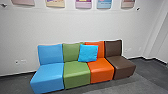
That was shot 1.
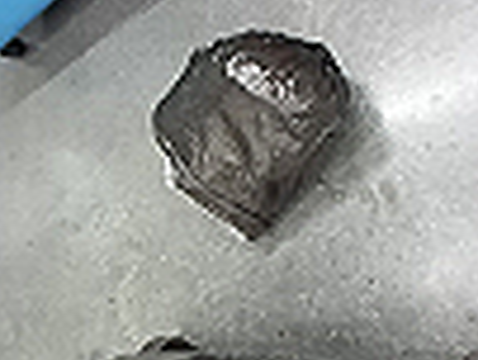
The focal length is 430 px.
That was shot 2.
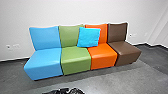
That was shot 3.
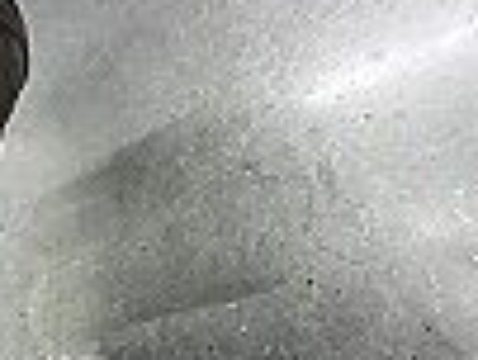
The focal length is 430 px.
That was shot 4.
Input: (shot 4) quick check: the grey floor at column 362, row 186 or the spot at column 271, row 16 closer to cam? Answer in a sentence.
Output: Looking at the grey floor at column 362, row 186 and the spot at column 271, row 16, what sits nearer the lens is the grey floor at column 362, row 186.
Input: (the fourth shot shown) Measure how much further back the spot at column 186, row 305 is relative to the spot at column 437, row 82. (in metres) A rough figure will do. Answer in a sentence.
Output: The difference in camera distance, the spot at column 186, row 305 minus the spot at column 437, row 82, is 0.18 meters.
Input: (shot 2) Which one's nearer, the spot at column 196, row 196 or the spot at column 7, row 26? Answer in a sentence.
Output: Comparing how far the spot at column 196, row 196 and the spot at column 7, row 26 are from the camera, the nearer is the spot at column 196, row 196.
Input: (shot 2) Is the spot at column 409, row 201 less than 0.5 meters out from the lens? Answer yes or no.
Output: No
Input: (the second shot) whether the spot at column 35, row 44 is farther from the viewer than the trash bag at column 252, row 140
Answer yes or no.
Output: Yes
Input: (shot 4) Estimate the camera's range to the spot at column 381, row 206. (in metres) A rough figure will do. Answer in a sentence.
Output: The spot at column 381, row 206 sits 0.53 meters from the camera.
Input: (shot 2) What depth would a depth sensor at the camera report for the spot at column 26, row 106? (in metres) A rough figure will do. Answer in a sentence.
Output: The z-distance from the camera to the spot at column 26, row 106 is 1.44 meters.
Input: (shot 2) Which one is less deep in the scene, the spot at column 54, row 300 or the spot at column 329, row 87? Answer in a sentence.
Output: Between the spot at column 329, row 87 and the spot at column 54, row 300, the nearer to the camera turns out to be the spot at column 329, row 87.
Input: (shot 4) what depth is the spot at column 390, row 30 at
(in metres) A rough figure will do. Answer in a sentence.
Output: The camera is separated from the spot at column 390, row 30 by 0.54 meters.
